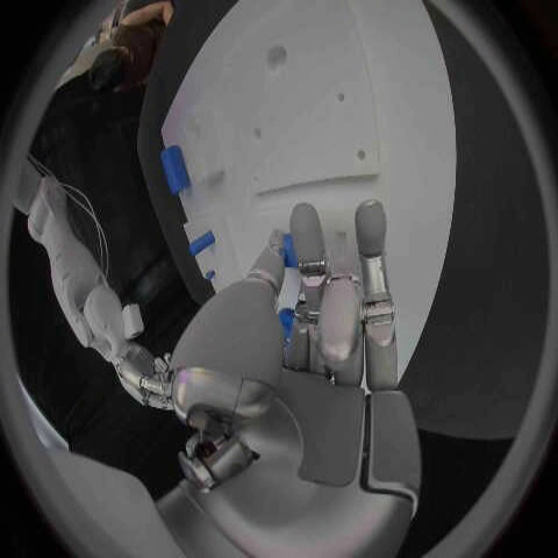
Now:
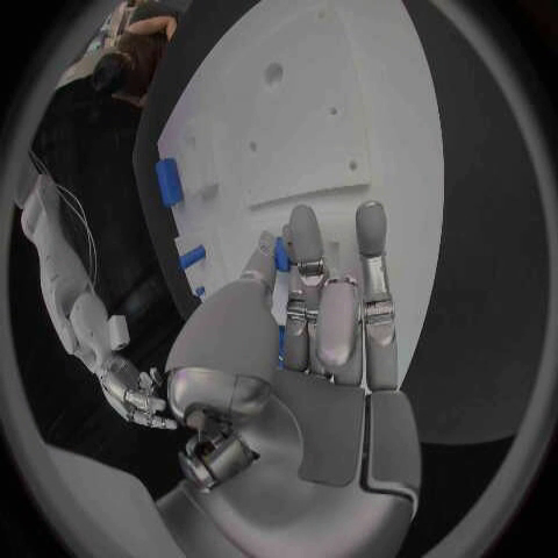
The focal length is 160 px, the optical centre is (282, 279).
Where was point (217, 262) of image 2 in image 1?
[227, 247]
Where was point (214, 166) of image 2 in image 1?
[220, 153]
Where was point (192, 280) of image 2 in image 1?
[202, 265]
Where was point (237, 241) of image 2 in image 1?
[246, 227]
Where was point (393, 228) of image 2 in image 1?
[402, 220]
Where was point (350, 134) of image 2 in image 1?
[359, 121]
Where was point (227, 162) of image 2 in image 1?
[232, 149]
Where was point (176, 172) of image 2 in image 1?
[181, 160]
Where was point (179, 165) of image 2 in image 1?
[185, 153]
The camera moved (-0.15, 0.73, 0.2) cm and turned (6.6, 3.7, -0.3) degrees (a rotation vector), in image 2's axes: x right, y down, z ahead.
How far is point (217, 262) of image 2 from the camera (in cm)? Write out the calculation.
Match in image 1: (227, 247)
Lens distortion: small
With the camera's turn undone = (227, 247) rotated by (-6.6, -3.7, 0.3) degrees = (216, 265)
Shift in y = 265 - 262 = 3 px, too small to triangulate
Depth by eye ≈ 20.4 cm
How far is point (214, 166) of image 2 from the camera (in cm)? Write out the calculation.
Match in image 1: (220, 153)
Lens distortion: too large to triangulate
Depth by eye ≈ 15.4 cm
